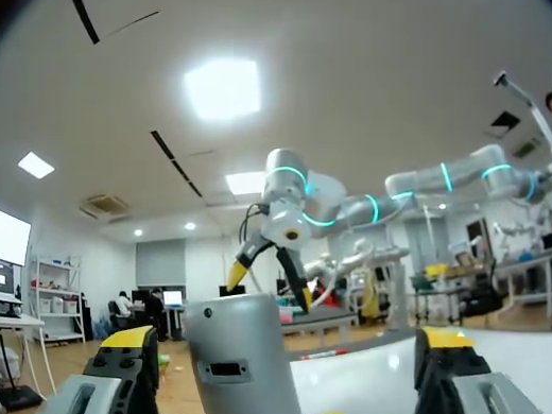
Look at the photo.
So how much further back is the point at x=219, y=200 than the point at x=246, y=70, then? Just about 234 centimeters.
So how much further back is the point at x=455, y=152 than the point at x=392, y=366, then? Just about 237 centimeters.
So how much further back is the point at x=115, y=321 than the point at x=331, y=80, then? Just about 153 centimeters.
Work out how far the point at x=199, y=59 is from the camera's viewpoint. 148 centimeters from the camera.
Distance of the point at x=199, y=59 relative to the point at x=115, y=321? I'd say 478 centimeters.
